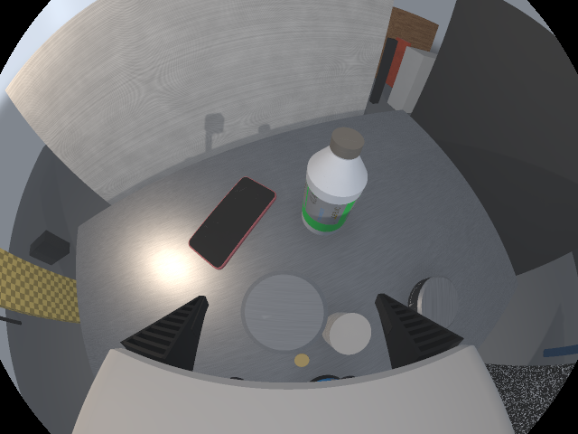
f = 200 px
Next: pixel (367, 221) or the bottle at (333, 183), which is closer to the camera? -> The bottle at (333, 183)
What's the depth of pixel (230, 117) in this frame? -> 0.456 m
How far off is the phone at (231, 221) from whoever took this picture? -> 0.290 m
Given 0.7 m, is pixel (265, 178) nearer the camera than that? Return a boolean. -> True
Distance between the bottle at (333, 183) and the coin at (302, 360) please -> 0.219 m
